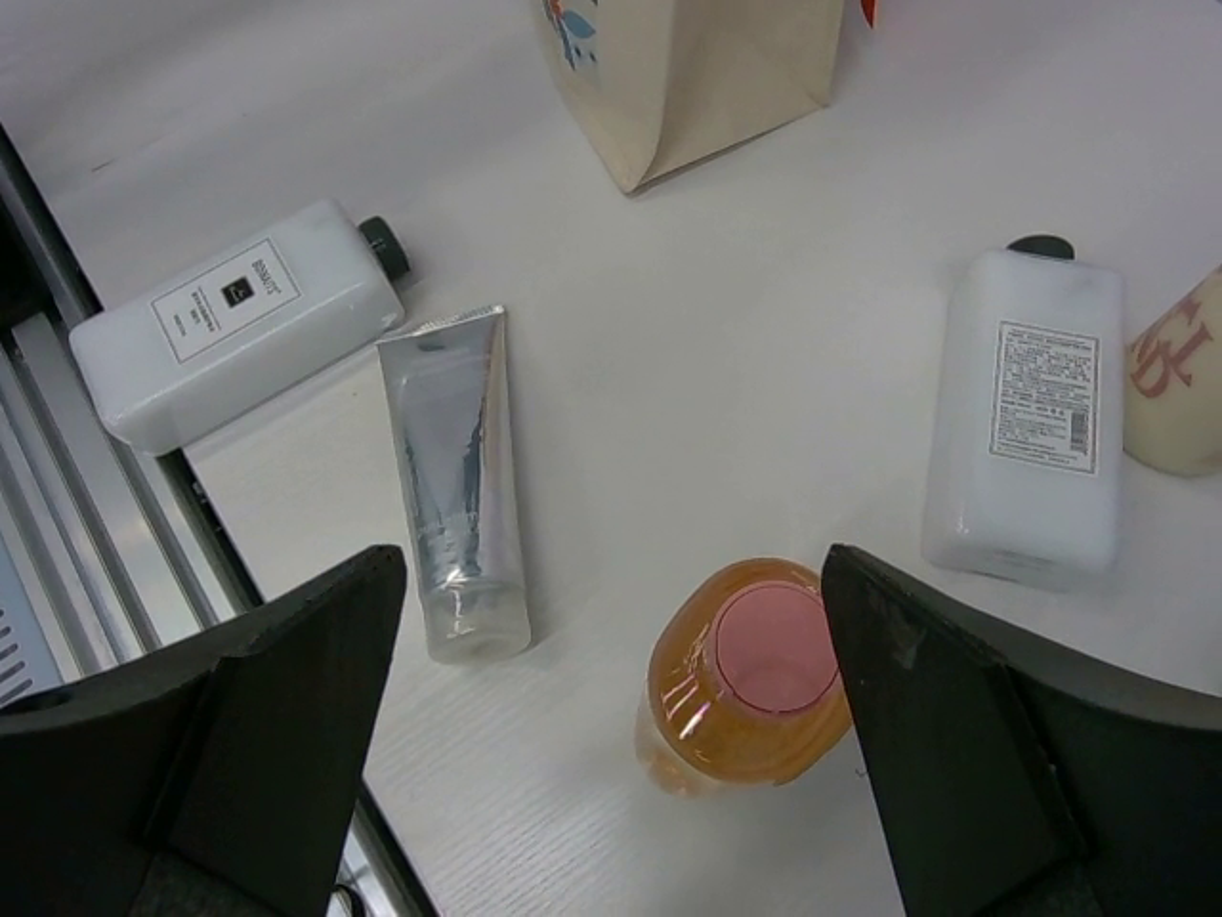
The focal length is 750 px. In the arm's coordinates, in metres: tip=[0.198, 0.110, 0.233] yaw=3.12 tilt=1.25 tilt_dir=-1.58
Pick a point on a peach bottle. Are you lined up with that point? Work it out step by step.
Peach bottle: at (745, 705)
Where the gripper would land, going straight down: (640, 684)
Gap right in the picture ≈ 0.028 m
Gap up in the picture ≈ -0.025 m
Picture right, in the arm's axes = (cos(yaw), sin(yaw)) = (cos(3.12), sin(3.12)) = (-1.000, 0.022)
Picture up, in the arm's axes = (-sin(yaw), cos(yaw)) = (-0.022, -1.000)
Move = gap right * picture right + gap up * picture up = 0.028 * (-1.000, 0.022) + (-0.025) * (-0.022, -1.000) = (-0.027, 0.026) m
New position = tip + move = (0.198, 0.110) + (-0.027, 0.026) = (0.171, 0.136) m
Length of the move = sqrt((-0.027)^2 + 0.026^2) = 0.037 m
Lined up (within 0.02 m)? 0.037 >= 0.02, so no
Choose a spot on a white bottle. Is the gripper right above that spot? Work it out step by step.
White bottle: at (249, 323)
Where the gripper would land, going straight down: (640, 684)
Gap right in the picture ≈ -0.202 m
Gap up in the picture ≈ 0.181 m
Picture right, in the arm's axes = (cos(yaw), sin(yaw)) = (cos(3.12), sin(3.12)) = (-1.000, 0.022)
Picture up, in the arm's axes = (-sin(yaw), cos(yaw)) = (-0.022, -1.000)
Move = gap right * picture right + gap up * picture up = -0.202 * (-1.000, 0.022) + 0.181 * (-0.022, -1.000) = (0.198, -0.185) m
New position = tip + move = (0.198, 0.110) + (0.198, -0.185) = (0.396, -0.075) m
Length of the move = sqrt(0.198^2 + (-0.185)^2) = 0.271 m
Lined up (within 0.02 m)? 0.271 >= 0.02, so no
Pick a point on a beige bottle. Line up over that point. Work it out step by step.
Beige bottle: at (1173, 390)
Where the gripper would land, going straight down: (640, 684)
Gap right in the picture ≈ 0.246 m
Gap up in the picture ≈ 0.118 m
Picture right, in the arm's axes = (cos(yaw), sin(yaw)) = (cos(3.12), sin(3.12)) = (-1.000, 0.022)
Picture up, in the arm's axes = (-sin(yaw), cos(yaw)) = (-0.022, -1.000)
Move = gap right * picture right + gap up * picture up = 0.246 * (-1.000, 0.022) + 0.118 * (-0.022, -1.000) = (-0.249, -0.113) m
New position = tip + move = (0.198, 0.110) + (-0.249, -0.113) = (-0.051, -0.003) m
Length of the move = sqrt((-0.249)^2 + (-0.113)^2) = 0.273 m
Lined up to begin with (within 0.02 m)? 0.273 >= 0.02, so no
